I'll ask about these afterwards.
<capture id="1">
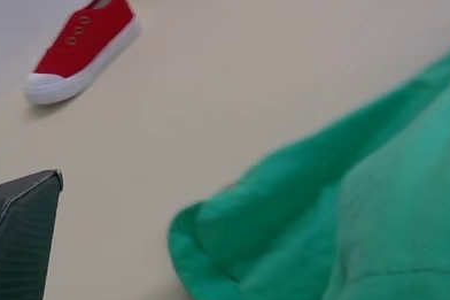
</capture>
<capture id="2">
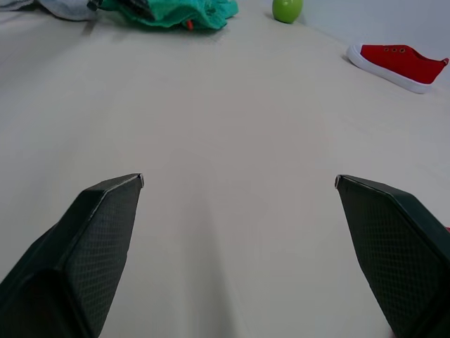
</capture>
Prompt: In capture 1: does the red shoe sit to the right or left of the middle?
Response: left

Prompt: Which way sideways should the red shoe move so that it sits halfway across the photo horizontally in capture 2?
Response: left

